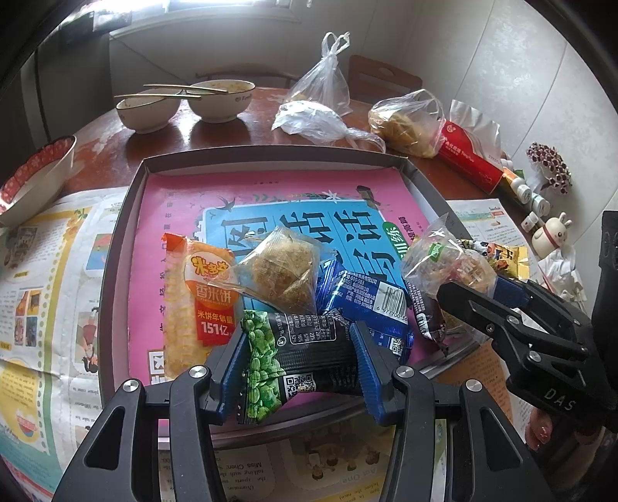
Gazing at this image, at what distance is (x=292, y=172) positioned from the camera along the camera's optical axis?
9.23 inches

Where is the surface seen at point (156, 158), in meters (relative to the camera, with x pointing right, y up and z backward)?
(-0.138, 0.098, -0.175)

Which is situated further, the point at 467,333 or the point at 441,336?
the point at 467,333

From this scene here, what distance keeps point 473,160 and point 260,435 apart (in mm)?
537

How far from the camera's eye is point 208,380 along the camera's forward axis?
73mm

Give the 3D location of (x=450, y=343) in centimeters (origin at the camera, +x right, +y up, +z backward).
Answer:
(11.3, -6.1, -15.1)

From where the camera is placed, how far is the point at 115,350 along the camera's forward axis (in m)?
0.097

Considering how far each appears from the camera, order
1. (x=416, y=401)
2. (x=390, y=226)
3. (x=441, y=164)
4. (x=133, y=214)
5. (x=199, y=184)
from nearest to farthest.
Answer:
(x=416, y=401)
(x=133, y=214)
(x=199, y=184)
(x=390, y=226)
(x=441, y=164)

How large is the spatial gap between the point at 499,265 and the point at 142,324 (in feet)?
0.850

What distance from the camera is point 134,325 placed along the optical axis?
12.0 centimetres

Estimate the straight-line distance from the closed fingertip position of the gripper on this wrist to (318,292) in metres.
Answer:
0.024

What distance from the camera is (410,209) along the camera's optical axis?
0.240m

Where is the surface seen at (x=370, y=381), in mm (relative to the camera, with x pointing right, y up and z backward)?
(24, -43, -77)

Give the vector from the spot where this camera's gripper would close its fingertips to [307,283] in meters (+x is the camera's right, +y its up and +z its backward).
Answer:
(0.002, 0.024, 0.000)

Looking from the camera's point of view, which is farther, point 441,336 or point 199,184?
point 199,184

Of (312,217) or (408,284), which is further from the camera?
(312,217)

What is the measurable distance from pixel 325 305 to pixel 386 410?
77 millimetres

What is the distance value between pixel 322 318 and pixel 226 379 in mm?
48

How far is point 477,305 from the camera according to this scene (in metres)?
0.102

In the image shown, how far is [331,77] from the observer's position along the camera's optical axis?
32.6 centimetres

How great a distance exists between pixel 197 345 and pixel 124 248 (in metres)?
0.096

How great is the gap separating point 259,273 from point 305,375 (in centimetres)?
5.8

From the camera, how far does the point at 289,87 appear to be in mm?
897

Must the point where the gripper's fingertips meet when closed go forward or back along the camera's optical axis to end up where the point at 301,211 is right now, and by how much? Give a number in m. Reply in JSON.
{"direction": "forward", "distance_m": 0.075}

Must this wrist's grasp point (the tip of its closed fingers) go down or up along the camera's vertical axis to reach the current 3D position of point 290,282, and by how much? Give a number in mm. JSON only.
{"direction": "up", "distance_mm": 25}

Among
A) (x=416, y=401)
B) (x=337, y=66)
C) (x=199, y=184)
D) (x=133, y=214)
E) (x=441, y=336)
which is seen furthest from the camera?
(x=337, y=66)

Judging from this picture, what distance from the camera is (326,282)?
0.486ft
